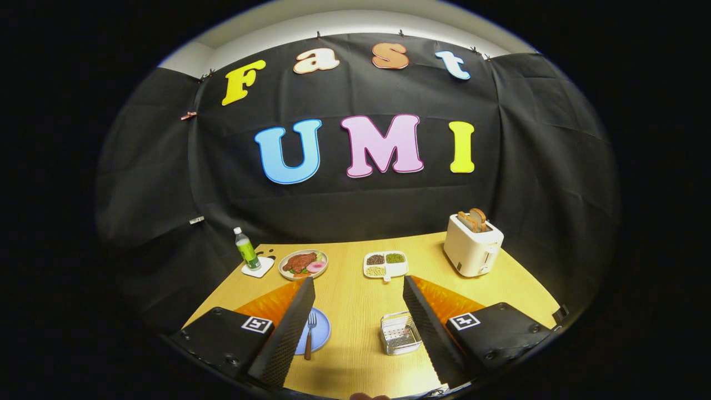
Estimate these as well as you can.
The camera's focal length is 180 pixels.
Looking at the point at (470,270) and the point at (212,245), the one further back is the point at (212,245).
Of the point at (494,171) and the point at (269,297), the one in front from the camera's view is the point at (269,297).
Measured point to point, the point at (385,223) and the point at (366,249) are 136 mm apart.
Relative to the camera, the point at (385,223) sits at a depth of 665 mm.
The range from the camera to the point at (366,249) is 608 mm.
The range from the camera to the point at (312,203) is 645 mm.
